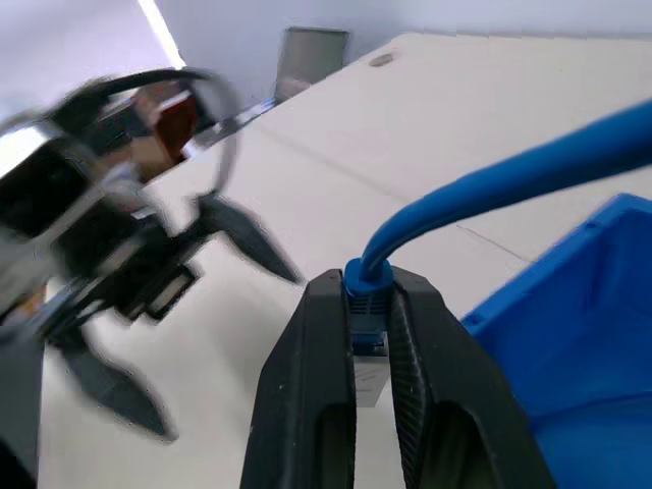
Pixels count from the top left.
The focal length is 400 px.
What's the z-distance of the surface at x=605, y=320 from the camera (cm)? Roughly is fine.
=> 24 centimeters
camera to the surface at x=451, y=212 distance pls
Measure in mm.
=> 62 millimeters
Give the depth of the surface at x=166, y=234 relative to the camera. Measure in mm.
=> 203 millimeters
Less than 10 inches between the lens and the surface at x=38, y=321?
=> Yes
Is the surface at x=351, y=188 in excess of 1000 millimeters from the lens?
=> No
